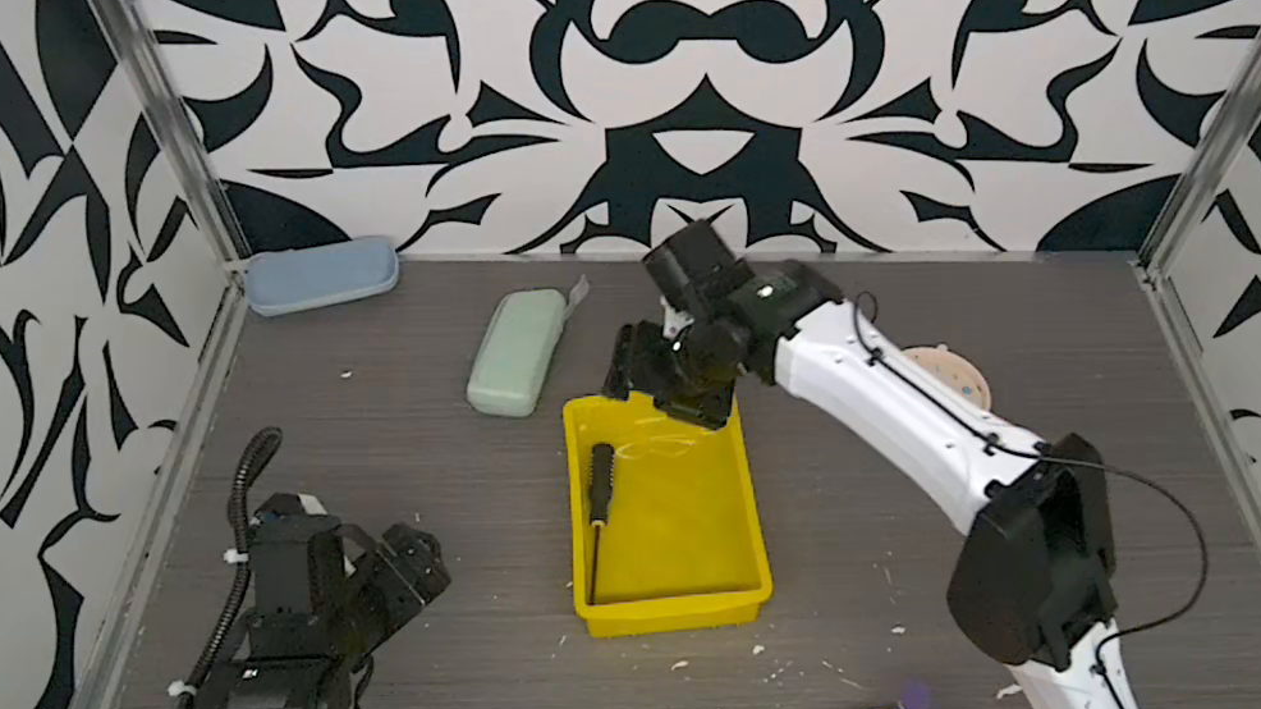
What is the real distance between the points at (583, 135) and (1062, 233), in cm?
63.1
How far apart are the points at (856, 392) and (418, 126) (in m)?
0.717
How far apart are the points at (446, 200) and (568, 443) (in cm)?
40.9
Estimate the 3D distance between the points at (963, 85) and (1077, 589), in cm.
68.0
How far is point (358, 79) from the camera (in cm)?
108.2
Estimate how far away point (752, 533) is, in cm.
91.1
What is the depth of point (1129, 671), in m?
0.628
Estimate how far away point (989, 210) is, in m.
1.238
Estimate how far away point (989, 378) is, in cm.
106.5
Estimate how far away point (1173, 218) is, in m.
1.204
